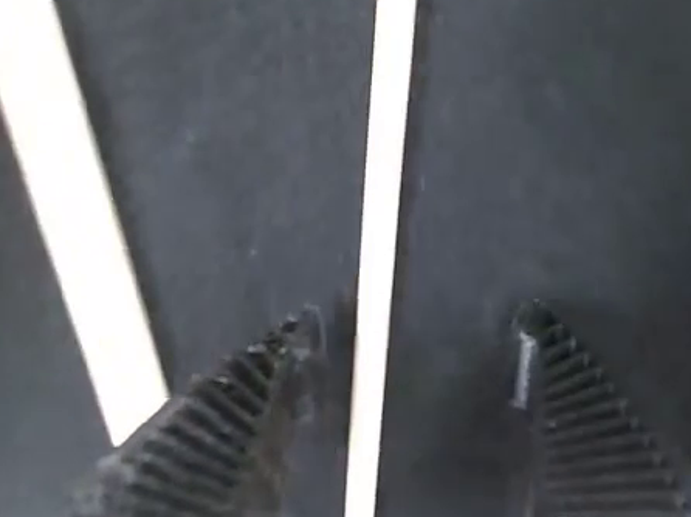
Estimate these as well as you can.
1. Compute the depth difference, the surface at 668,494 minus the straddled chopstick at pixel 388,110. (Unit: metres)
About -0.03 metres
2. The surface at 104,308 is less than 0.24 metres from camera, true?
Yes
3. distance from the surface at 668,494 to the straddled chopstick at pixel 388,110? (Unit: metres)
About 0.07 metres
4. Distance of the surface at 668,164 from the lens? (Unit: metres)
About 0.12 metres
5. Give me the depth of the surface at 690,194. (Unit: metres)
About 0.12 metres
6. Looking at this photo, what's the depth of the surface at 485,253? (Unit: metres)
About 0.13 metres
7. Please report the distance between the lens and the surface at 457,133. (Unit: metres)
About 0.12 metres
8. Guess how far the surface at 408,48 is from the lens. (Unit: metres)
About 0.11 metres
